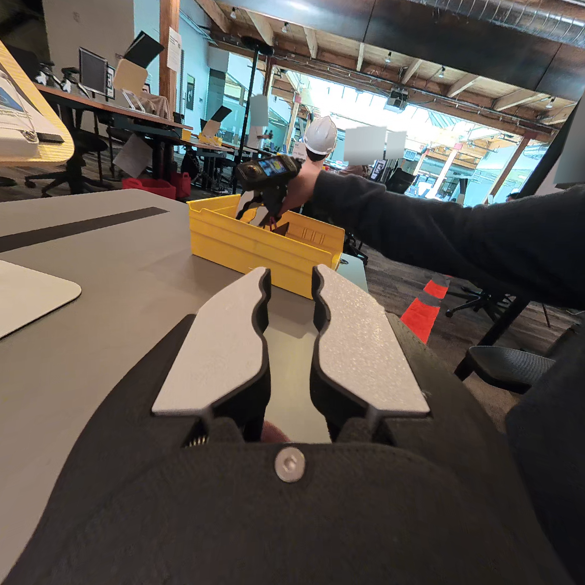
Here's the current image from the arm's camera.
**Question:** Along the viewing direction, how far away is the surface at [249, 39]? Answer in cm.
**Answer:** 286 centimeters

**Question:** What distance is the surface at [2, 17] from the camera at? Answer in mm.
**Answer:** 4612 millimeters

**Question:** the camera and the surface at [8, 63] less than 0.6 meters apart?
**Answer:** yes

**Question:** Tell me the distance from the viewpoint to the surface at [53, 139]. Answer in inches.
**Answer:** 11 inches

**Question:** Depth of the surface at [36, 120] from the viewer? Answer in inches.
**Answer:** 10 inches

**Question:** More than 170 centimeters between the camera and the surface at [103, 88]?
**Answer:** yes

